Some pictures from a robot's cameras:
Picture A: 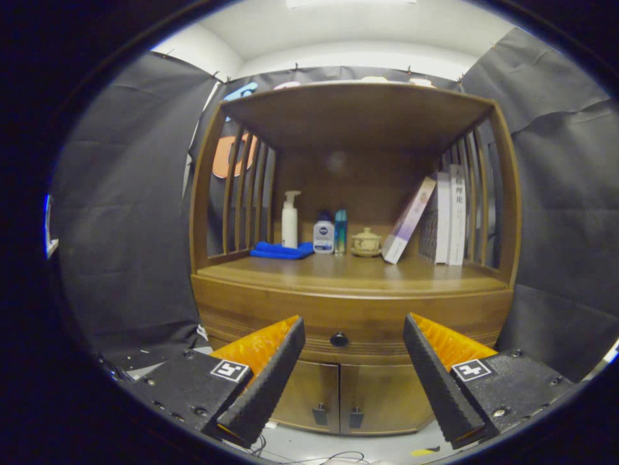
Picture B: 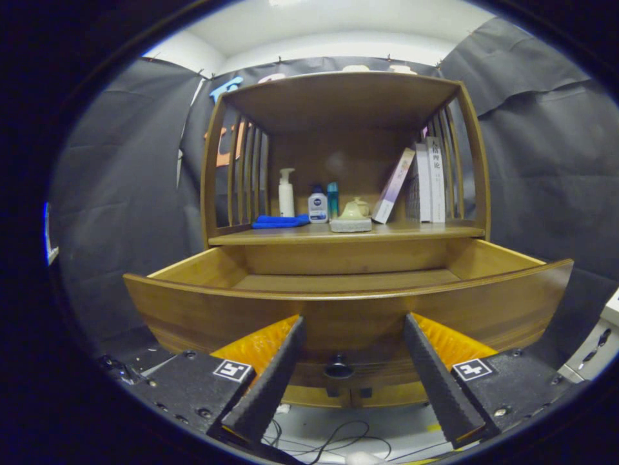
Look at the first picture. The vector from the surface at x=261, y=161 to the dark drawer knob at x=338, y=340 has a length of 55.1 centimeters.
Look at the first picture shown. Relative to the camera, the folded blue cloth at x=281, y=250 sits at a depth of 51.1 centimeters.
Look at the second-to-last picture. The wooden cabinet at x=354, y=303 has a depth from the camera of 25.8 centimeters.
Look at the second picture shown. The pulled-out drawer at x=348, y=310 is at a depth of 13.4 centimeters.
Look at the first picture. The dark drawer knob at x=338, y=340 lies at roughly 25.6 centimeters from the camera.
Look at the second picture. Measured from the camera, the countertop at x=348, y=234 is 36.0 centimeters away.
